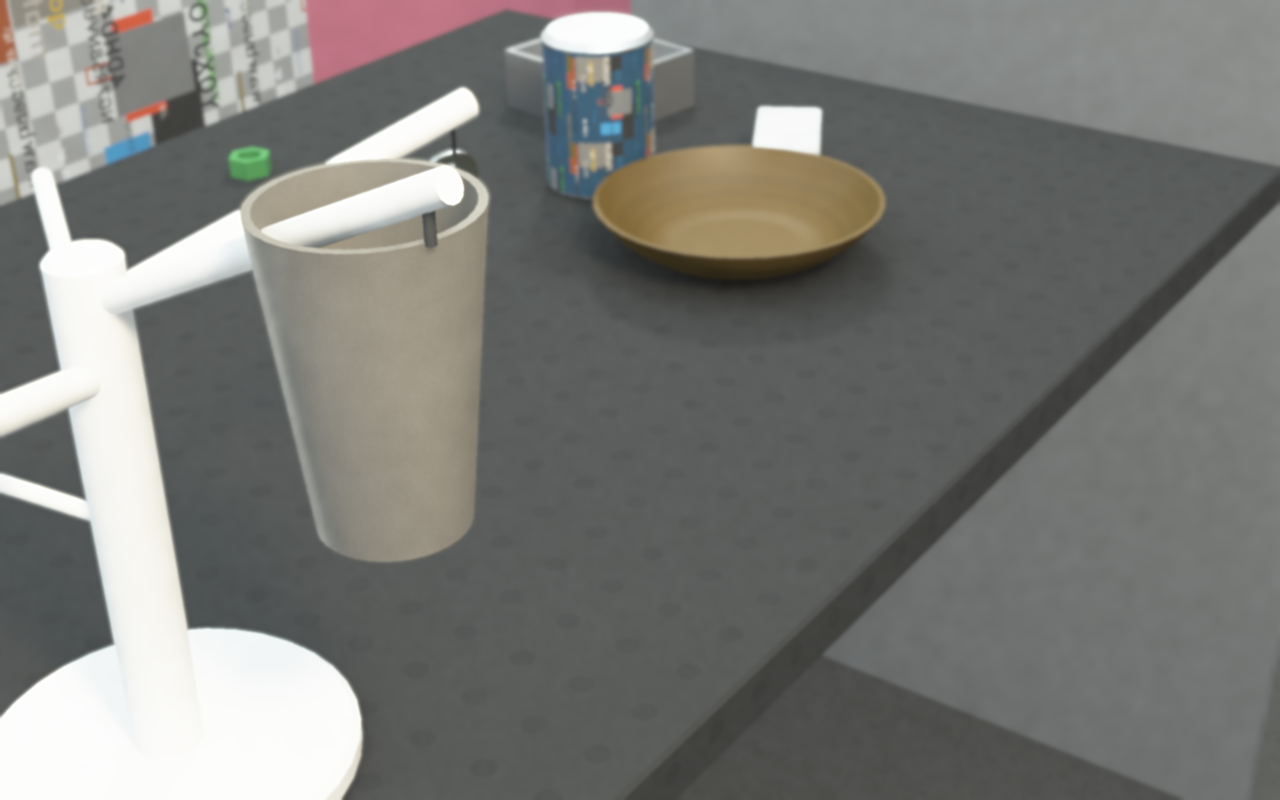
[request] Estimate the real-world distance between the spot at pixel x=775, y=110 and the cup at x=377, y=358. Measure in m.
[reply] 0.782 metres.
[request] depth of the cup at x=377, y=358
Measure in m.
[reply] 0.525 metres.
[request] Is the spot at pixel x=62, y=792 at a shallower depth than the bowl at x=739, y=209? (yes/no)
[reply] Yes.
